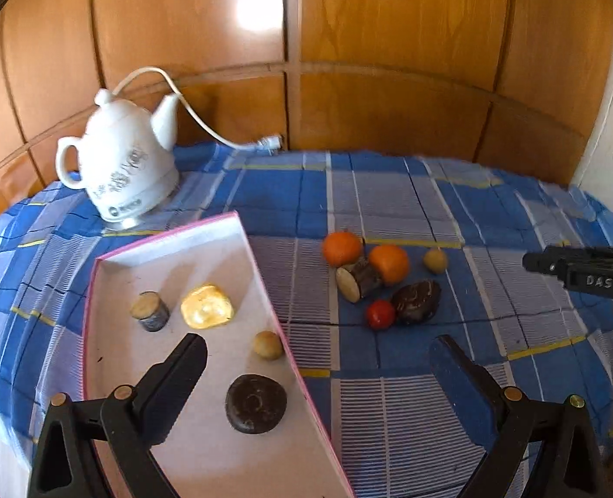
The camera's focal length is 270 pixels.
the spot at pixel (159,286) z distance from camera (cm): 25.7
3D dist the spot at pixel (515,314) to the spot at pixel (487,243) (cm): 11.4
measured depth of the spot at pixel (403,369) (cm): 20.2
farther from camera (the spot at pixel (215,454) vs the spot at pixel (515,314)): spot at pixel (515,314)
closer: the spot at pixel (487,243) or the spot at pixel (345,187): spot at pixel (487,243)
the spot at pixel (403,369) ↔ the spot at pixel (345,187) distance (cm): 26.7
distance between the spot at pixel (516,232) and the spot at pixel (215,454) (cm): 47.6
